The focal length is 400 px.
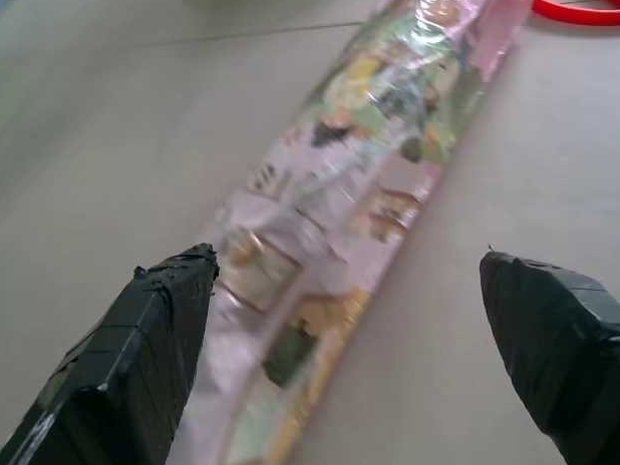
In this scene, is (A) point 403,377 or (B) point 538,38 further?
(B) point 538,38

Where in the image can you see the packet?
(341,225)

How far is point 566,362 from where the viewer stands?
6.8 cm

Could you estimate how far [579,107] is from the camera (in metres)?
0.19

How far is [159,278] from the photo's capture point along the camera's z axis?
78 mm

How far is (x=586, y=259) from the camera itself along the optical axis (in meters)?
0.15

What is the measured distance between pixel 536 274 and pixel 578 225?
0.10 m

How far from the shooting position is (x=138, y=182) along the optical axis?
24.4 centimetres

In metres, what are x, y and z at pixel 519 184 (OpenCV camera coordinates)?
(0.093, -0.021, 0.176)

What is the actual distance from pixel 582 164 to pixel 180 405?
185 mm

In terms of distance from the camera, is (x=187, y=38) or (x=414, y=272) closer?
(x=414, y=272)

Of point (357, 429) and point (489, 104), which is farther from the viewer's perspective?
point (489, 104)

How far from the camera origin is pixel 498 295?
93mm

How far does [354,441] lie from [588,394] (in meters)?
0.10

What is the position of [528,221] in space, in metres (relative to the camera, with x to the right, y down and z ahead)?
(0.092, -0.004, 0.167)

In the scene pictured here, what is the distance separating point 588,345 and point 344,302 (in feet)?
0.31

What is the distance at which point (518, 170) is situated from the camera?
179 millimetres

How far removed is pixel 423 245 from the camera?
0.570 ft
